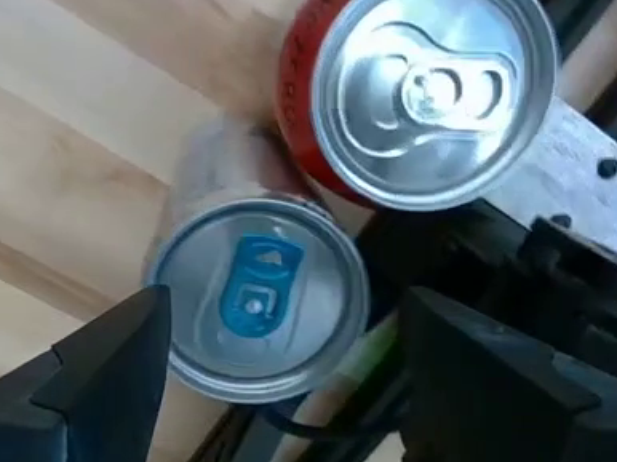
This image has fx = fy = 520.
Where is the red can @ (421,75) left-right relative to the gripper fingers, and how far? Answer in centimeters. 2.9 cm right
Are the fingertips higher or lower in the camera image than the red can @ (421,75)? lower
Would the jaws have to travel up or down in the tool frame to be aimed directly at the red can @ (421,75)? up
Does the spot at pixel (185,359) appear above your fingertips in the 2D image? no
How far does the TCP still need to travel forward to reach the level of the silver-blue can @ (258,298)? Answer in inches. 0.4 in
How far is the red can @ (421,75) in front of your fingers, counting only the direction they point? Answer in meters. 0.020 m
